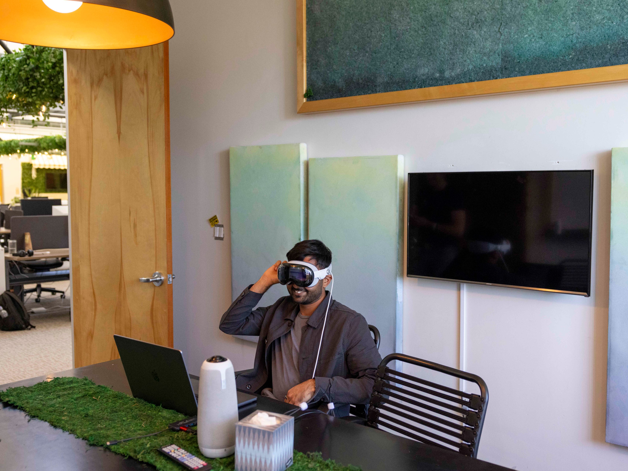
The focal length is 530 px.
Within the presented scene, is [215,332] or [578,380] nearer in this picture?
[578,380]

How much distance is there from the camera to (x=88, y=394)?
1895mm

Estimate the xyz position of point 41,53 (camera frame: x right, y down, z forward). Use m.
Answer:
(-2.95, -1.98, 5.78)

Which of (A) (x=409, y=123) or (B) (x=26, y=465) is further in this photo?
(A) (x=409, y=123)

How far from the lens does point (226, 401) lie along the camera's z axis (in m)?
1.37

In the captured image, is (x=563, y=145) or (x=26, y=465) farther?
(x=563, y=145)

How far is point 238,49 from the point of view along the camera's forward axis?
11.0ft

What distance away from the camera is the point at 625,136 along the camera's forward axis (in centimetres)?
208

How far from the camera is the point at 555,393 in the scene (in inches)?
89.9

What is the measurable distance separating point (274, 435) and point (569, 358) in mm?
1553

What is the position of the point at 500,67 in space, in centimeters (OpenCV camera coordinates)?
(83, -75, 233)

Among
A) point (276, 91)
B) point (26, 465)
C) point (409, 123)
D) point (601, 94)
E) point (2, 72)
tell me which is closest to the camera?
point (26, 465)

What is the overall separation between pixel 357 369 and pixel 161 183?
6.16ft

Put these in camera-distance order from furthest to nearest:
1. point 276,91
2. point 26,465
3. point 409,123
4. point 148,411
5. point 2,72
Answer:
point 2,72 → point 276,91 → point 409,123 → point 148,411 → point 26,465

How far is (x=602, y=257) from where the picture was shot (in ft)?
7.06

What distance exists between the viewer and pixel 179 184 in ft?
12.4

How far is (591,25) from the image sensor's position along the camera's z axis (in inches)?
83.3

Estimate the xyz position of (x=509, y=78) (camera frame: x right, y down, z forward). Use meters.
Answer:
(0.85, -0.68, 2.28)

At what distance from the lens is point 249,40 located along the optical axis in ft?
10.8

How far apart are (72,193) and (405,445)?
2476mm

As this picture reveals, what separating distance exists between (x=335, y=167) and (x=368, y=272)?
1.96ft

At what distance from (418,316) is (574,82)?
50.4 inches

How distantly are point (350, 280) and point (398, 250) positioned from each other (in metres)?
0.33
